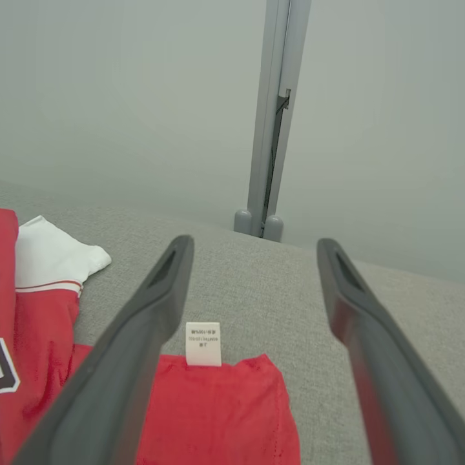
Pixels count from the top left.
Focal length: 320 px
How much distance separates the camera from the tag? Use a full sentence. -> Along the camera's viewing axis, the tag is 22.5cm out.
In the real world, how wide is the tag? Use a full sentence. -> The real-world width of the tag is close to 2.5cm.
